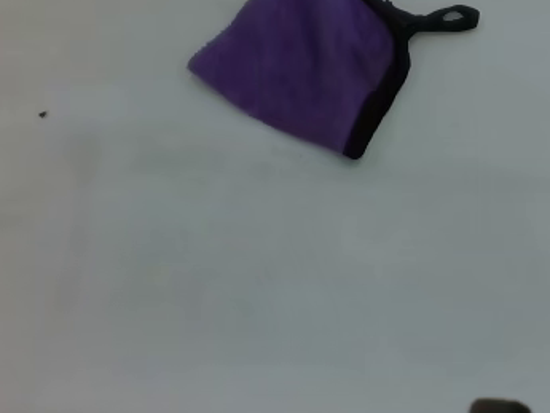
Give me the depth of the point at (372,378). No need to be exact.
approximately 19 in
Am I right that the point at (102,3) is closer to the camera than the point at (141,227), or not? (yes/no)
no
Along the viewing direction, how far away is the point at (62,252)? No need to be exact.
approximately 21 in
distance from camera to the point at (121,222)? No need to be exact.
approximately 21 in
How far from the camera would you say the point at (397,129) is? No need to be exact.
approximately 22 in
